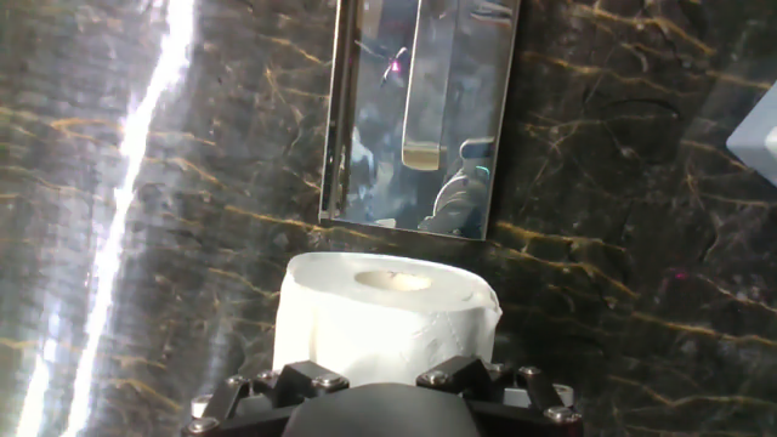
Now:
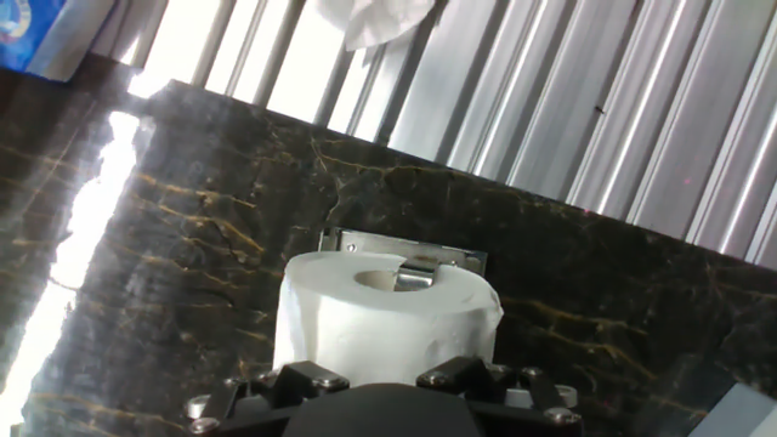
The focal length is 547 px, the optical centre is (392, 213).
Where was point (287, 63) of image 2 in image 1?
out of view
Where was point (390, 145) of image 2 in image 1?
out of view
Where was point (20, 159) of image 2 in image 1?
out of view
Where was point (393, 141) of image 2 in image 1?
out of view
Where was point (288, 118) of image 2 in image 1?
out of view
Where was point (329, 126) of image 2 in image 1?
out of view
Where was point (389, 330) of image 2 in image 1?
moved
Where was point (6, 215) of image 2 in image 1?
out of view
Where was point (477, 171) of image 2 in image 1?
out of view
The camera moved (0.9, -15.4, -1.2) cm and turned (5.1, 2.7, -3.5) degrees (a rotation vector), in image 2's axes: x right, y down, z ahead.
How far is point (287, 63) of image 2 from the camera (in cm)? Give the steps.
Match in image 1: out of view, so can't triangulate
Depth ≈ 34.1 cm
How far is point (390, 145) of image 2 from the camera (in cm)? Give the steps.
Match in image 1: out of view, so can't triangulate
Depth ≈ 34.1 cm
